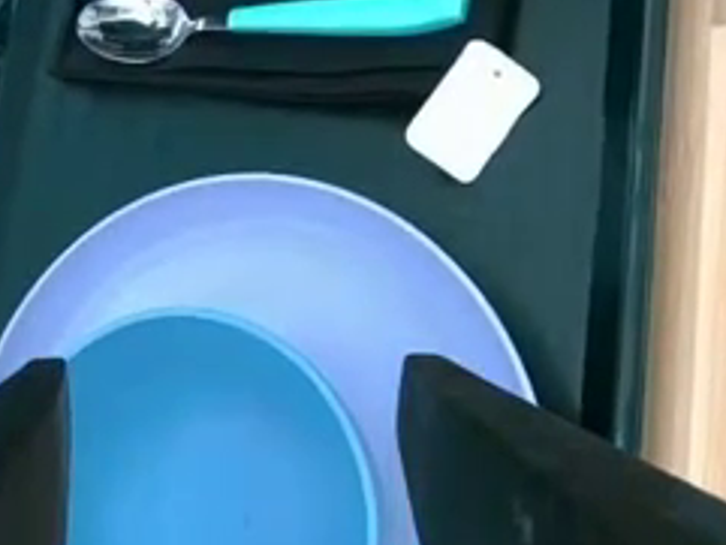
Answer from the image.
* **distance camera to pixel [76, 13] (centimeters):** 50
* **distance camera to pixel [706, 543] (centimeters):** 7
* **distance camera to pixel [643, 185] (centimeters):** 37
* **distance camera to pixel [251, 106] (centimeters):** 45
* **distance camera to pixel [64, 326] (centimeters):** 43
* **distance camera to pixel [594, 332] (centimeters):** 38
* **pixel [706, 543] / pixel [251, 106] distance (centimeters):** 40
